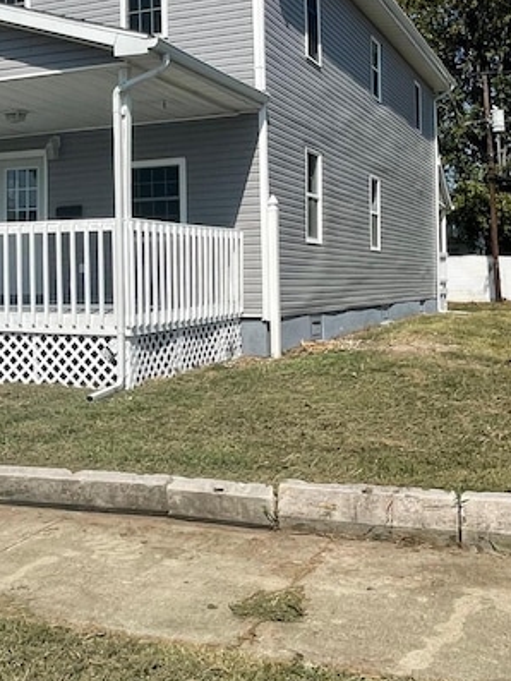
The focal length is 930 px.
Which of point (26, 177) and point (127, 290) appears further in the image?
point (26, 177)

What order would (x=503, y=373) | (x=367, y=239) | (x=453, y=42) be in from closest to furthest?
(x=503, y=373), (x=367, y=239), (x=453, y=42)

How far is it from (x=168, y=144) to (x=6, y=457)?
264 inches

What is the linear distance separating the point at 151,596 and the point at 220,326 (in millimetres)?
7156

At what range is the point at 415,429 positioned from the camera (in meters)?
6.87

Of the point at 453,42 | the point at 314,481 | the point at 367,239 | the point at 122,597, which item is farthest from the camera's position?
the point at 453,42

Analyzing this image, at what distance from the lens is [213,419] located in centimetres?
741

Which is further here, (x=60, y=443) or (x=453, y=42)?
(x=453, y=42)

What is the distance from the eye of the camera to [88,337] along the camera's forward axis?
30.3 ft

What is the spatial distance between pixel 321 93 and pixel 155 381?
6.48 metres

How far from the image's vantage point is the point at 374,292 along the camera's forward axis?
17.3 meters

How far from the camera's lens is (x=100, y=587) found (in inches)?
174

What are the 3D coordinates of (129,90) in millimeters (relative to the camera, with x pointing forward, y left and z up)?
(9041, 1258, 2502)

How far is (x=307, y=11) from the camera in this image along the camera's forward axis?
13283 millimetres

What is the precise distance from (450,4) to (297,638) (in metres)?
38.7

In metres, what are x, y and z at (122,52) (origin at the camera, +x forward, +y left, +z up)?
(8.47, 1.25, 2.71)

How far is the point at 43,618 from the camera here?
4044 millimetres

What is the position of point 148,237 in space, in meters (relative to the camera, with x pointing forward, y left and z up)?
(9.47, 1.11, 1.07)

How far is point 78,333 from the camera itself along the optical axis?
9.26 m

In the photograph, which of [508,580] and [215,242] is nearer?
[508,580]

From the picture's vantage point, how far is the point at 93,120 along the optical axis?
11.7 m

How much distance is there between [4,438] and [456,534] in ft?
11.8

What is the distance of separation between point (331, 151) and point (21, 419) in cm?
836
